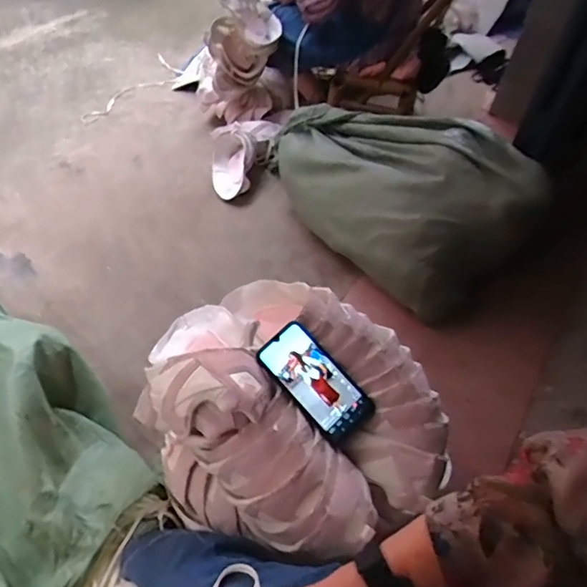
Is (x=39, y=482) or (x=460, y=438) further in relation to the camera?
(x=460, y=438)

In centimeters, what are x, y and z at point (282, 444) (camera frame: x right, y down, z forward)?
(-1.4, 18.7, 61.0)

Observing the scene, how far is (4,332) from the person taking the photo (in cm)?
90.0

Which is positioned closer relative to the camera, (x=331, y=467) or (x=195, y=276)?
(x=331, y=467)

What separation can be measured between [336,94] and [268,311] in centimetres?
123.7

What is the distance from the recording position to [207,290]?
53.28 inches

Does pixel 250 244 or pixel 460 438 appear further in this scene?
pixel 250 244

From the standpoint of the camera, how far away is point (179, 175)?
1.721 meters

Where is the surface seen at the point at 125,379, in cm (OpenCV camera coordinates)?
(-40.5, 20.6, 119.3)

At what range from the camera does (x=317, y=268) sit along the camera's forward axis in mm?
1435

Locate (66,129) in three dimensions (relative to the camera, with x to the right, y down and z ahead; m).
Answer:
(-0.876, -0.633, 1.907)

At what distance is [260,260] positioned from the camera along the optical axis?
144.2 cm

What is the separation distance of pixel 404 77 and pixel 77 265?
4.032 feet

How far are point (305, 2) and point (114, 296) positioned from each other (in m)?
1.119

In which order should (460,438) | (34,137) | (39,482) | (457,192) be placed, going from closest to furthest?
(39,482)
(460,438)
(457,192)
(34,137)

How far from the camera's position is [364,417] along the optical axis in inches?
26.57

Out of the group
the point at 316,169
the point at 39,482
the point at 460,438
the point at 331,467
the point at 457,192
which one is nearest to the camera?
the point at 331,467

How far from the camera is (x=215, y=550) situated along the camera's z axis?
0.549 m

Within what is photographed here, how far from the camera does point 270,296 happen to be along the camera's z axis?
0.846 meters

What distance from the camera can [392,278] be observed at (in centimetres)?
127.4

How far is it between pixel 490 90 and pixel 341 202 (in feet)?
4.651

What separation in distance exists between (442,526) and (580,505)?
9.7 cm

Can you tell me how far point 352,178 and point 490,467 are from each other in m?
0.752
